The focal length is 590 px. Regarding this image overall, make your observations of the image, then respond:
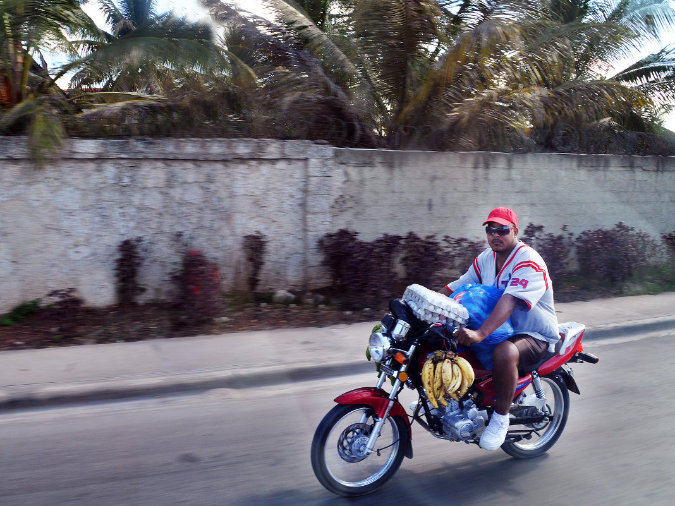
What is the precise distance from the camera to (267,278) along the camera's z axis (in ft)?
25.9

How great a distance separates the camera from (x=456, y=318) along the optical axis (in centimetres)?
327

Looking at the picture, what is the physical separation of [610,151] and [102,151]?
9.60 metres

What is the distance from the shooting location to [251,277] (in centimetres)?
778

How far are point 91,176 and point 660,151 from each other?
1113cm

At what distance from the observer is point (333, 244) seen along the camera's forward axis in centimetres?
784

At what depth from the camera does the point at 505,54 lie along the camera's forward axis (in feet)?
31.6

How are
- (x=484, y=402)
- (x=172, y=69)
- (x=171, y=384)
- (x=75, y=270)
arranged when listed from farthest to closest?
1. (x=172, y=69)
2. (x=75, y=270)
3. (x=171, y=384)
4. (x=484, y=402)

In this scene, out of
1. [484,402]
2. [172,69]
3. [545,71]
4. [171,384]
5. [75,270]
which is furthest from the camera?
[545,71]

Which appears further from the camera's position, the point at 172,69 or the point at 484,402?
the point at 172,69

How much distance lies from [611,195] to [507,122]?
2.62 metres

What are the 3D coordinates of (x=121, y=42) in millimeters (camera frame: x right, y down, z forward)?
(-2907, -2843, 7884)

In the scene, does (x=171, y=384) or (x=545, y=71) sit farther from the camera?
(x=545, y=71)

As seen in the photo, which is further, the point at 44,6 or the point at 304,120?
the point at 304,120

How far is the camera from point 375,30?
921 centimetres

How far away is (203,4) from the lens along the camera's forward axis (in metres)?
8.97

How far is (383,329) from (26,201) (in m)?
5.09

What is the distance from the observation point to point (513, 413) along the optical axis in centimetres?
389

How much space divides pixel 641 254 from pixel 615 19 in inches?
205

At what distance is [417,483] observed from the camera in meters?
3.71

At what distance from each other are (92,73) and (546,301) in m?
7.18

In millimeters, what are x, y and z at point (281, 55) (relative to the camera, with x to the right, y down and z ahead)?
(-877, -3100, 9195)

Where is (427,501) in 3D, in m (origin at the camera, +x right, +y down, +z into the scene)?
(0.53, 1.48, 3.50)
